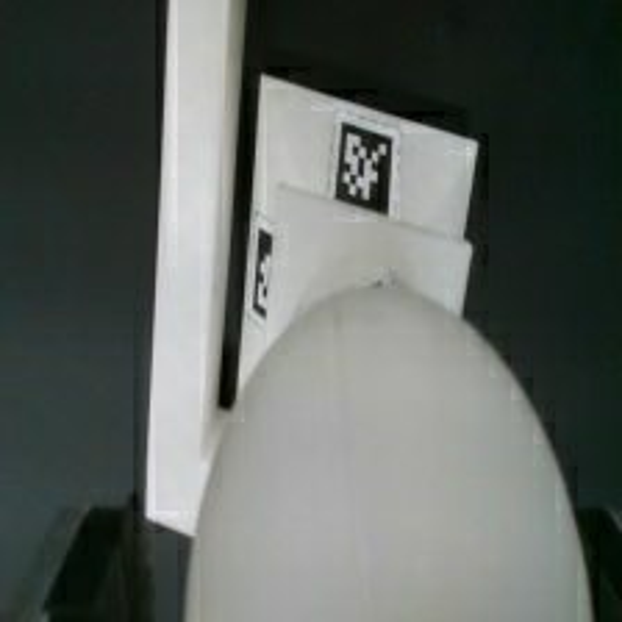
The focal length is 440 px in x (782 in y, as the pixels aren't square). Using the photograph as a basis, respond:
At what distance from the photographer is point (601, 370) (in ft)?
0.632

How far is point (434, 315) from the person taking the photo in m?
0.062

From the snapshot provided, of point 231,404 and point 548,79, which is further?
point 231,404

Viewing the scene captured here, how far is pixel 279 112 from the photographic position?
171 millimetres

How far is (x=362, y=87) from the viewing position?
0.178 m

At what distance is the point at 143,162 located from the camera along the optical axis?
0.611 feet

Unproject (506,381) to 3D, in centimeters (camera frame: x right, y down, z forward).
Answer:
(2.7, 0.6, 6.2)

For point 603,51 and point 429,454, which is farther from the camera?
point 603,51

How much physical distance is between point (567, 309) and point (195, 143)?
0.158 m

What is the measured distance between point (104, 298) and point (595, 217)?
0.694 feet

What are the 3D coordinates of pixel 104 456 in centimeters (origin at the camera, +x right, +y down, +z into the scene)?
(-9.9, 4.0, 20.7)

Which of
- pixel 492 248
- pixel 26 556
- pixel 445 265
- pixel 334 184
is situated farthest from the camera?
pixel 26 556

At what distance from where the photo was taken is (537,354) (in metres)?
0.193

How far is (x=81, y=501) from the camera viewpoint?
0.693ft

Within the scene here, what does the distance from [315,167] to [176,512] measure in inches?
3.77

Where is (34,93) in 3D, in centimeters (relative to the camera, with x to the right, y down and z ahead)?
(-11.7, -5.0, 18.3)

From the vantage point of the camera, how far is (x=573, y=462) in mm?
200

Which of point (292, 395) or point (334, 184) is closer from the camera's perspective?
point (292, 395)

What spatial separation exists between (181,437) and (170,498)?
0.016m

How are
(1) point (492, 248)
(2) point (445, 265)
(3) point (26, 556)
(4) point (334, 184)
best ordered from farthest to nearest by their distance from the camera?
1. (3) point (26, 556)
2. (1) point (492, 248)
3. (4) point (334, 184)
4. (2) point (445, 265)

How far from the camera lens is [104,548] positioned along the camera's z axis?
0.240 ft

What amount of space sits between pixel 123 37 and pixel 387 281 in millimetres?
129

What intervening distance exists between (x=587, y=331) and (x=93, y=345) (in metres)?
0.218
